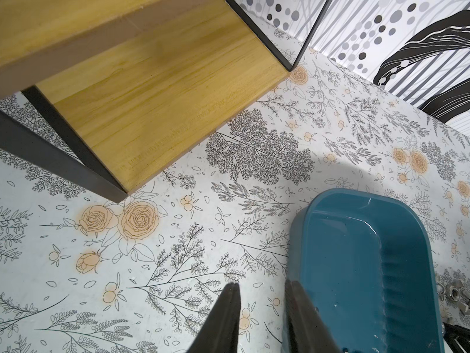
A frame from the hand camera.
Question: Do you know how far the fingertips are from the flower-printed table cover @ column 98, row 276?
Answer: Around 19.0 cm to the flower-printed table cover @ column 98, row 276.

